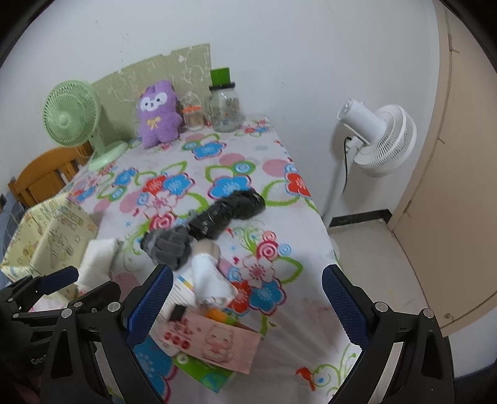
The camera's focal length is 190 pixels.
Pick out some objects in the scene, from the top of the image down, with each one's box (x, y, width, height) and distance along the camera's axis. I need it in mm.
1. purple plush toy: [137, 80, 45, 68], 464 mm
2. glass jar: [205, 82, 38, 50], 454 mm
3. white electric fan: [322, 99, 95, 128], 455 mm
4. glass jar: [182, 106, 22, 25], 513 mm
5. black plastic bag: [188, 189, 77, 51], 253 mm
6. gray cloth: [141, 227, 51, 43], 211 mm
7. white cloth: [75, 238, 43, 55], 189 mm
8. white cloth: [191, 253, 47, 56], 172 mm
9. pink paper bag: [162, 311, 99, 63], 130 mm
10. green package: [173, 352, 61, 41], 119 mm

